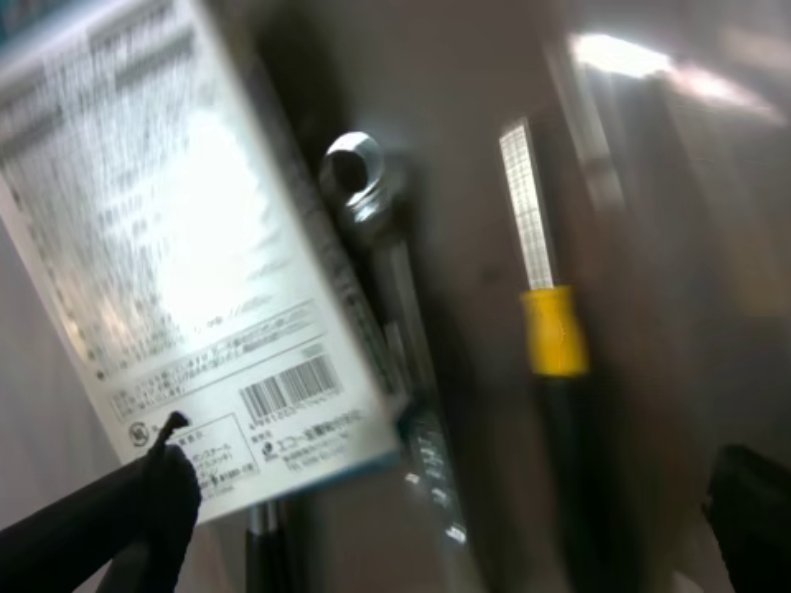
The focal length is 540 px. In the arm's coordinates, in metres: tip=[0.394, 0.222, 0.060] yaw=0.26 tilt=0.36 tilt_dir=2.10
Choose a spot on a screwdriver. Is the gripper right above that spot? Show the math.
Screwdriver: at (594, 526)
Going straight down, the gripper lands at: (472, 391)
Gap right in the image ≈ 0.035 m
Gap up in the image ≈ -0.035 m
Image right, in the arm's axes = (cos(yaw), sin(yaw)) = (cos(0.26), sin(0.26)) = (0.966, 0.257)
Image up, in the arm's axes = (-sin(yaw), cos(yaw)) = (-0.257, 0.966)
Move = gap right * image right + gap up * image up = 0.035 * (0.966, 0.257) + (-0.035) * (-0.257, 0.966) = (0.043, -0.025) m
Target = tip + move = (0.394, 0.222) + (0.043, -0.025) = (0.437, 0.197) m
Distance to move = sqrt(0.043^2 + (-0.025)^2) = 0.050 m
Lined up (within 0.02 m)? 0.050 >= 0.02, so no
